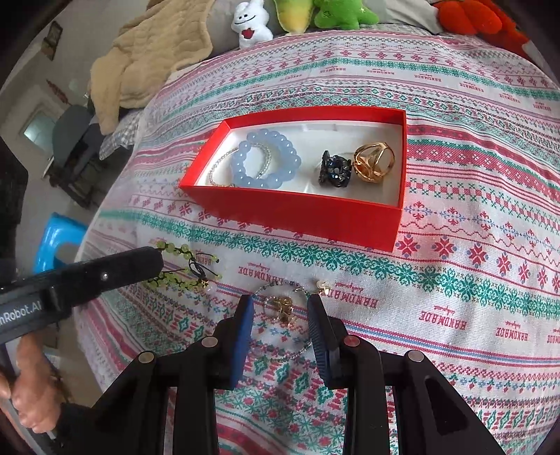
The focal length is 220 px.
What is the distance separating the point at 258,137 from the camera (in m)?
0.181

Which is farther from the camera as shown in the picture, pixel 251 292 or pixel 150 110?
pixel 150 110

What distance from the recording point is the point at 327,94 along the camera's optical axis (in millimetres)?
207

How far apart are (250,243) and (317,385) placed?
0.405 feet

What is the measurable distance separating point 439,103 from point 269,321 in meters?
0.306

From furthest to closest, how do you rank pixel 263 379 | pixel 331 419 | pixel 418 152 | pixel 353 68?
pixel 353 68, pixel 418 152, pixel 263 379, pixel 331 419

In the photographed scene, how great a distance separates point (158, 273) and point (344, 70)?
0.335 meters

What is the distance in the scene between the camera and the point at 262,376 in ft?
0.447

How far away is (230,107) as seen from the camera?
281 millimetres

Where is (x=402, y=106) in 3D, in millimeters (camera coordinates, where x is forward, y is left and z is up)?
(172, -133, 153)

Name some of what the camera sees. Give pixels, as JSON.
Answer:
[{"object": "thin silver chain", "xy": [219, 168]}, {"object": "green bead bracelet", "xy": [174, 276]}, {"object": "thin beaded hoop", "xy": [291, 356]}]

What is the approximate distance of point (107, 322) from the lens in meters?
0.217

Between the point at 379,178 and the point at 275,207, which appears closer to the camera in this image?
the point at 379,178

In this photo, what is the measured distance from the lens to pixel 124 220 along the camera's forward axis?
0.283 meters

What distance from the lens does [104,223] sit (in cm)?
33.8

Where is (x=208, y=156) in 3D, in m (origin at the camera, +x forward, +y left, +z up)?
(0.195, 0.073, 0.090)

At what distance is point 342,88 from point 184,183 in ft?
0.734

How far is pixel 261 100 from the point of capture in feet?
0.833
